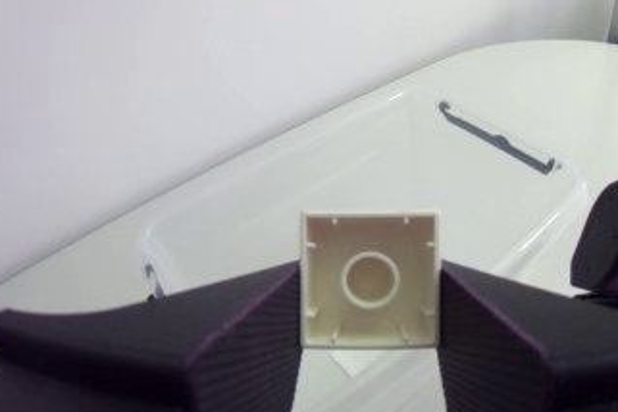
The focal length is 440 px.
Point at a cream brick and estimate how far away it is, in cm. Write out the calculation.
Pixel: (372, 282)
Opposite edges: (369, 214), (369, 349)
Apparent size = 349 - 214 = 135 px
Physical size ≈ 3.2 cm
Depth = focal length × physical size / apparent size = 440 × 3.2 / 135 = 10.4 cm
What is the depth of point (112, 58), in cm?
45.5
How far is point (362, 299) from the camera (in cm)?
9.7
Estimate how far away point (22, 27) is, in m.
0.36
